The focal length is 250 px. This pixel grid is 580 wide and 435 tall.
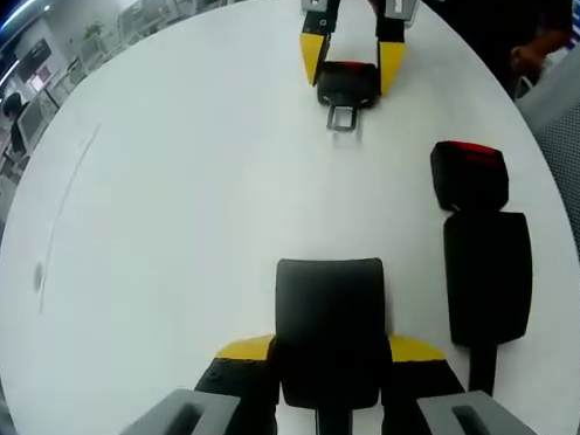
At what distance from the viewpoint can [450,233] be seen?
0.372ft

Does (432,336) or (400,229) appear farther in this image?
(400,229)

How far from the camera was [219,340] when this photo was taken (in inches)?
5.17

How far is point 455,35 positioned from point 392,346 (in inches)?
16.26

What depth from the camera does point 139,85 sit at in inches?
11.37

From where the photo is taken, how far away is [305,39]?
0.17 meters

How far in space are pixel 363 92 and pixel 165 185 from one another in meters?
0.18

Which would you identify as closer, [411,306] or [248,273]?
[411,306]

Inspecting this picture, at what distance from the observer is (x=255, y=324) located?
0.436 feet

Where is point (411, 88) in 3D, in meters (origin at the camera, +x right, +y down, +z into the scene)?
(0.109, -0.123, 0.190)

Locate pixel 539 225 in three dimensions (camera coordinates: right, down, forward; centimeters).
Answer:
(18.7, 0.6, 11.7)

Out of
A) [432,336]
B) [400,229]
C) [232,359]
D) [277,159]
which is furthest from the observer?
[277,159]

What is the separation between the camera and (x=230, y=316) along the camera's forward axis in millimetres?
137

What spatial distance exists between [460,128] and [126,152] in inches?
12.78

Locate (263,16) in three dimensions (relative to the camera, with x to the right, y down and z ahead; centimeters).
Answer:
(-6.0, -33.3, 31.7)

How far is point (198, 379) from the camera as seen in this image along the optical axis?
0.398 ft

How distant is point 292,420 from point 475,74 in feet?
1.19

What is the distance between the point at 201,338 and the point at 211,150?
0.14 m

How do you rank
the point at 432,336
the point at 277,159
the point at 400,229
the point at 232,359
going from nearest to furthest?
1. the point at 232,359
2. the point at 432,336
3. the point at 400,229
4. the point at 277,159

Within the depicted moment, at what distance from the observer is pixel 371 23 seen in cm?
26.0

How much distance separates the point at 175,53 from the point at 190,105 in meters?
0.19

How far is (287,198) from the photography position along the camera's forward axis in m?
0.16

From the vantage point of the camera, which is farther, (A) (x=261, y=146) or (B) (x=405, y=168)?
(A) (x=261, y=146)
